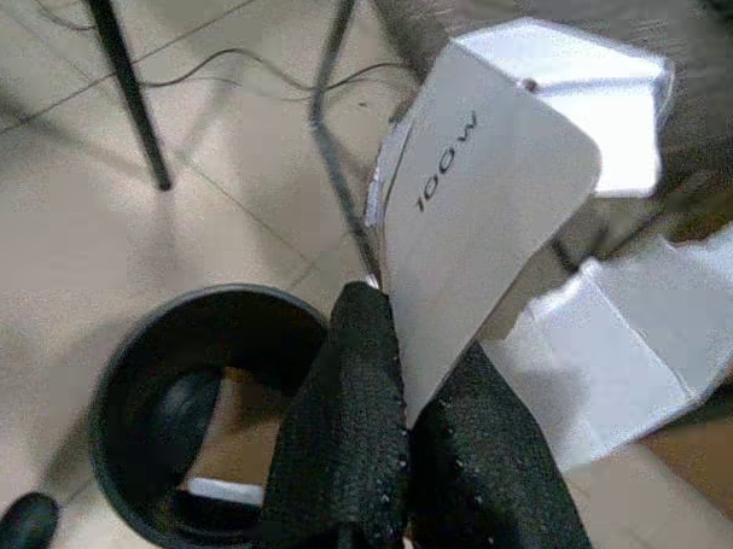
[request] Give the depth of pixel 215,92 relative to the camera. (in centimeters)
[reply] About 89.9 centimeters.
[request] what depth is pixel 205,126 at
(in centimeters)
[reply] About 86.8 centimeters.
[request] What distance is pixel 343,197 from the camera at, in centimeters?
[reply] About 85.4 centimeters.
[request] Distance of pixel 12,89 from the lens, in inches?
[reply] About 33.2 inches.
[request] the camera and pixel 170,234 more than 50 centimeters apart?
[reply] Yes.
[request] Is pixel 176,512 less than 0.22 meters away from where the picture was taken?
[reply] No.
